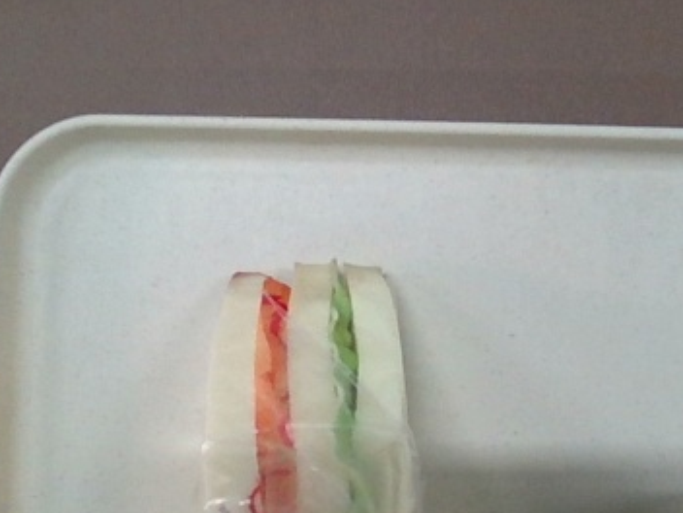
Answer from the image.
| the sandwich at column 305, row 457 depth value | 14.5 cm. |
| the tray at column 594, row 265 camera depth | 22.3 cm. |
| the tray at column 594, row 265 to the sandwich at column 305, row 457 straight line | 11.9 cm. |
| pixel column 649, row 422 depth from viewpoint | 21.6 cm. |
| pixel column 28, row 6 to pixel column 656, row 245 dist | 20.6 cm. |
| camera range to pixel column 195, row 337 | 22.8 cm. |
